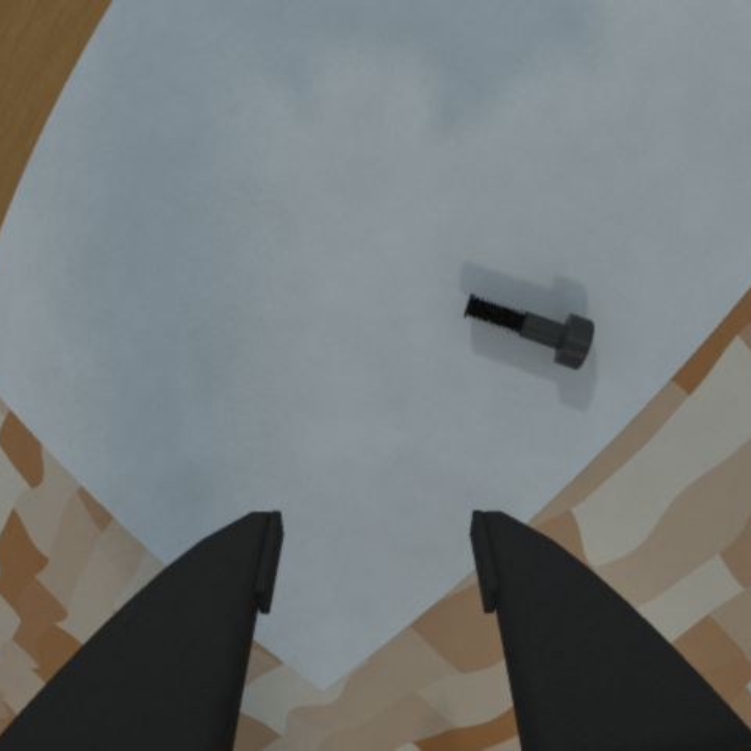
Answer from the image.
In a straight line, how far is the bolt from the fingertips? Tell me briefly.
approx 8 centimetres
Hey, is the point at [427, 639] within 6 centimetres of your fingertips right now?
no
Teleop check — nudging the hand 6 centimetres forward, would it still be short of the point at [230, 89]?
yes
do i go right to grab the point at [230, 89]?
no
